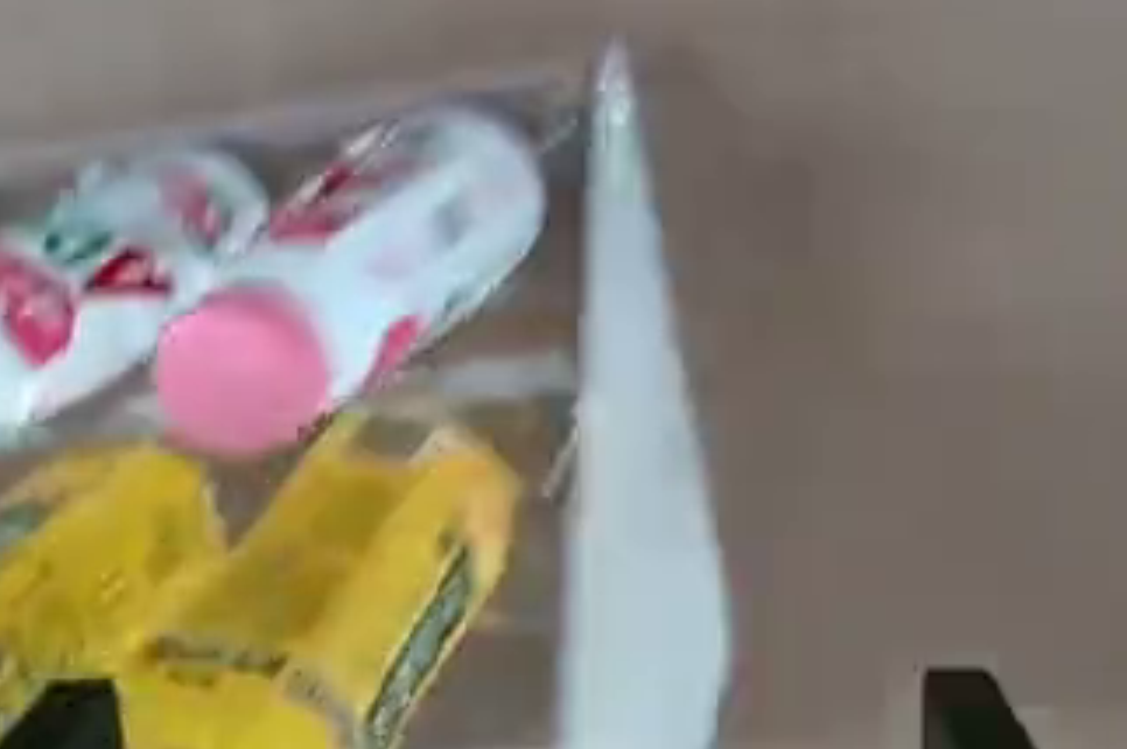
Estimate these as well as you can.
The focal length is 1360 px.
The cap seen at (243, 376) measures 0.041 metres across.
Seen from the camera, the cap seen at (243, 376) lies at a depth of 0.325 metres.
